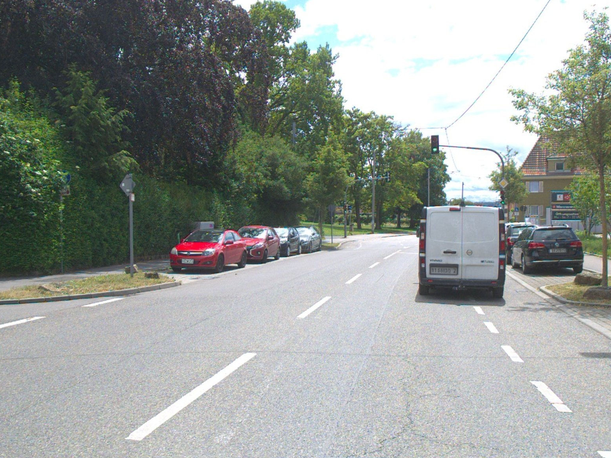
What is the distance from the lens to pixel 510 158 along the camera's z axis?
3897 cm

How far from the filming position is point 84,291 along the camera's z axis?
585 inches

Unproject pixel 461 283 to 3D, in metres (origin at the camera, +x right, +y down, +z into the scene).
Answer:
(3.27, 1.09, 13.30)

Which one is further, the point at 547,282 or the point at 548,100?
the point at 547,282

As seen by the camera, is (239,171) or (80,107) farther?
(239,171)

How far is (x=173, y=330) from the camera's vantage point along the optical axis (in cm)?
927

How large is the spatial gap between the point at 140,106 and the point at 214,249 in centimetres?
847

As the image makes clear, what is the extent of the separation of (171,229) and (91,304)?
14.4 meters

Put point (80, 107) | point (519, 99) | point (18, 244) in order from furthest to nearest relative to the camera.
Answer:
point (80, 107)
point (18, 244)
point (519, 99)

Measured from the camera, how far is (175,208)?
93.1ft

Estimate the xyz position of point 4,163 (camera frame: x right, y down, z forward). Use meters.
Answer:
(-8.59, -1.78, 18.26)

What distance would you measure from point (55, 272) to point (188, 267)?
4.06 m

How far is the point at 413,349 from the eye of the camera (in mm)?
8093

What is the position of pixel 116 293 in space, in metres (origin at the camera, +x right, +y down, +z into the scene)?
(-4.42, 1.43, 14.95)

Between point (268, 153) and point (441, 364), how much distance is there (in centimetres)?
3482

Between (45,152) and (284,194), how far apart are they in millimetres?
21737

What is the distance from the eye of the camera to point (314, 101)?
5068 cm

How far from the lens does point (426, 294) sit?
46.0ft

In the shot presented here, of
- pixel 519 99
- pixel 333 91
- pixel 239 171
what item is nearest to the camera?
pixel 519 99

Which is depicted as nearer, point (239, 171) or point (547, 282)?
point (547, 282)

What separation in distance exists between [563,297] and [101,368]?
388 inches

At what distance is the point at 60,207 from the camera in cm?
1966

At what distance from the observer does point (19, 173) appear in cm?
1837
